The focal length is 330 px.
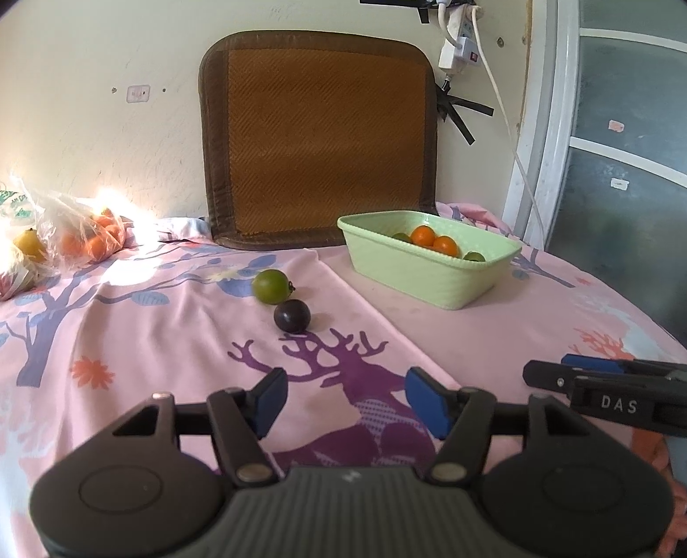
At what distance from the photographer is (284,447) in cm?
14.1

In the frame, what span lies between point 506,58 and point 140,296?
78.8 cm

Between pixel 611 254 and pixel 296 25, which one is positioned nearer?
pixel 296 25

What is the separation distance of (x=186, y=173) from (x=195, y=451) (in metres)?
0.406

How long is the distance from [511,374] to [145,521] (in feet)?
0.773

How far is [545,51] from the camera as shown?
0.507 metres

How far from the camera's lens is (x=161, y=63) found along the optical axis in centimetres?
32.8

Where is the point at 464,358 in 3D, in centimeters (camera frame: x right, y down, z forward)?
(8.8, 5.7, 22.4)

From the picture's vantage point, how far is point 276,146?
44.2 centimetres

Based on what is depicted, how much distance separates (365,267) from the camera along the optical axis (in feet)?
1.120

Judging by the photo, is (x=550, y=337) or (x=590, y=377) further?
(x=550, y=337)

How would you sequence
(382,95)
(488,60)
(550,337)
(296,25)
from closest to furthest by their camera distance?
1. (550,337)
2. (296,25)
3. (382,95)
4. (488,60)

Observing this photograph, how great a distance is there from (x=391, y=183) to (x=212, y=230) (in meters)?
0.296

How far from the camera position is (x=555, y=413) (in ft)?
0.243

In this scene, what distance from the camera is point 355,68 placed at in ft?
1.401

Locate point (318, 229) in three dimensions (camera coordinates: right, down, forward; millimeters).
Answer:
(-36, -71, 462)

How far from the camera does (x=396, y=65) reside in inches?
17.63

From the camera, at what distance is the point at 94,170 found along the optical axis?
1.150 feet

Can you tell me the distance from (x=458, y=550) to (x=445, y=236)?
39.8 centimetres

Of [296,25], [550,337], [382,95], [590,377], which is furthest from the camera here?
[382,95]

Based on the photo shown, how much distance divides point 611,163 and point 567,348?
47.7 cm

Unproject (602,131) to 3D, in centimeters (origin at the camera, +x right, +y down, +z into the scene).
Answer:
(51.2, -30.6, 45.2)

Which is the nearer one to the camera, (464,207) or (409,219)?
(409,219)
